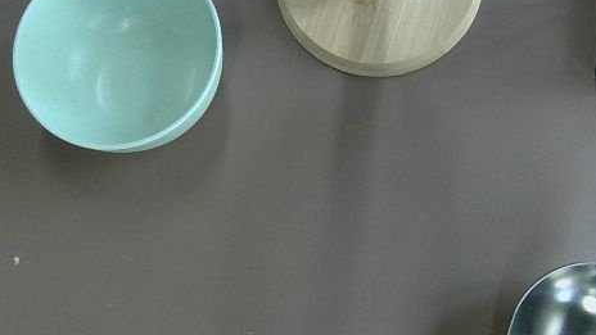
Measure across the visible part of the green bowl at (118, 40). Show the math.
Physical span ~ 13.4 cm
Edge pixels: (13, 51), (221, 51)
Span in the image = 221 - 13 = 208 px
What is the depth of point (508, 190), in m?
0.408
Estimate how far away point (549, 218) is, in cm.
40.4
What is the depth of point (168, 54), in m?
0.422
